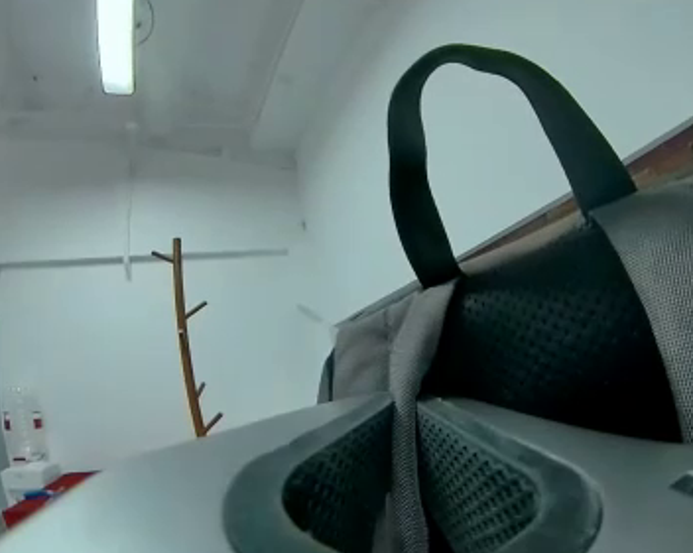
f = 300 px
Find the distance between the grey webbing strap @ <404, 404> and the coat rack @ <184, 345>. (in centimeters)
roughly 110.4 centimeters
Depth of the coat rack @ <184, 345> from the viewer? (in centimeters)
roughly 101.2 centimeters
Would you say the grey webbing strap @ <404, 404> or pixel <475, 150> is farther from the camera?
pixel <475, 150>
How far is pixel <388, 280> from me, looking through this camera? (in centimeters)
roughly 171.1 centimeters
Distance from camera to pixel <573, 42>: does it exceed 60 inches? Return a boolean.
false
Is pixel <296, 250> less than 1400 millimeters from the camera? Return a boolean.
false
